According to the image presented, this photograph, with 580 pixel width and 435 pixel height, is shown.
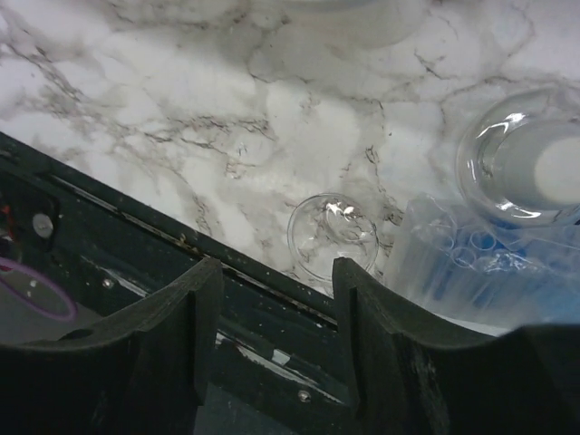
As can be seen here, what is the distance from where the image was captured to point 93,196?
1.223 ft

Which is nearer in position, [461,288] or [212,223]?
[461,288]

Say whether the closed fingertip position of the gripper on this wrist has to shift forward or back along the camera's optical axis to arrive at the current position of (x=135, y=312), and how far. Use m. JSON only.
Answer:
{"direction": "back", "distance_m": 0.060}

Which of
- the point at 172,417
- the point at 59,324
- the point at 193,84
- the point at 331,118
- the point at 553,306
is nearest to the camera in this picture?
the point at 172,417

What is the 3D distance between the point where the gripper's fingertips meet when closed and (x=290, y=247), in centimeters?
15.7

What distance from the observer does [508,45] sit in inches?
8.72

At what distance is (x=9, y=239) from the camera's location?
428 millimetres

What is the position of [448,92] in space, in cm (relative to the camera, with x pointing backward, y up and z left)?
(-23.9, 8.6, -10.5)

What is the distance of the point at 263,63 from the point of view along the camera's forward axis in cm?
27.8

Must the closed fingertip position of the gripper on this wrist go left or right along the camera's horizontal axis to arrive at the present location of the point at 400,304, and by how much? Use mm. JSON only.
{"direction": "right", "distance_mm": 34}

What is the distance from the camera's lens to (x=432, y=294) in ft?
0.83

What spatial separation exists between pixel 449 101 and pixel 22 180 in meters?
0.44

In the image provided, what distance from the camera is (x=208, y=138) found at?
30.9 cm

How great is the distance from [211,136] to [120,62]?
0.373ft

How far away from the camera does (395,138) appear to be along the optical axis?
257 mm

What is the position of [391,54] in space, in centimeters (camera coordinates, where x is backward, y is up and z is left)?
(-24.6, 11.4, -6.9)

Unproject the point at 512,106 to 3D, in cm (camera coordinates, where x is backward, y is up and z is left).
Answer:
(-22.5, 7.2, -14.1)

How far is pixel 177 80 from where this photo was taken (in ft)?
1.00

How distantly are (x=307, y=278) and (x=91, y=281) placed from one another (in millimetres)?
256

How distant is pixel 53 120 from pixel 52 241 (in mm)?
137

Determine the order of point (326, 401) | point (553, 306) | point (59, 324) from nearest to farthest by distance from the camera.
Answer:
1. point (553, 306)
2. point (326, 401)
3. point (59, 324)

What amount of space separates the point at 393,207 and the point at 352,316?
0.550 feet

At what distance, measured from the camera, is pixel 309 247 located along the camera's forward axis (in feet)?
0.98

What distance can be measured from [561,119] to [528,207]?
0.08m

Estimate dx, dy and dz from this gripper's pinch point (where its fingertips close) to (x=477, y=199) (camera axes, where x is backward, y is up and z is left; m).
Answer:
(-0.061, 0.031, -0.116)

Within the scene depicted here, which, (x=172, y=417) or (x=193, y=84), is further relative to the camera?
(x=193, y=84)
